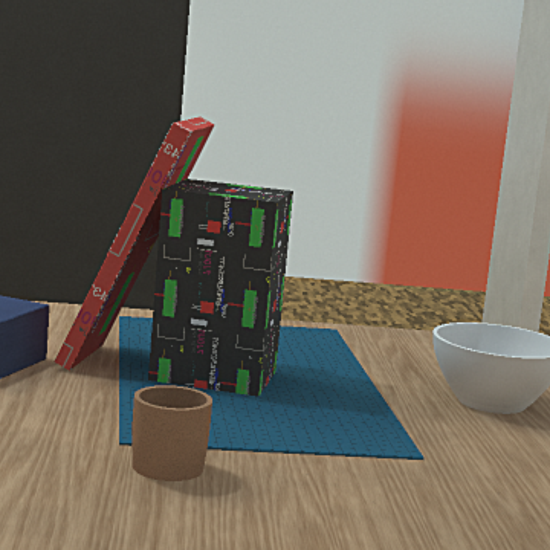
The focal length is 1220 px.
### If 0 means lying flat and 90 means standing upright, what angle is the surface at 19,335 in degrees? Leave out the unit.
90

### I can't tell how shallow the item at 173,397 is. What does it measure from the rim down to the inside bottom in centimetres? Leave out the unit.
4.5

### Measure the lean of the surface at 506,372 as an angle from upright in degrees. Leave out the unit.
16

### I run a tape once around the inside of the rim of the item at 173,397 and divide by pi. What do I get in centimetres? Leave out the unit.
4.4

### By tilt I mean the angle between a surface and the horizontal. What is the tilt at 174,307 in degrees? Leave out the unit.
90

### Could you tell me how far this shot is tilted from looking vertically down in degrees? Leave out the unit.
78

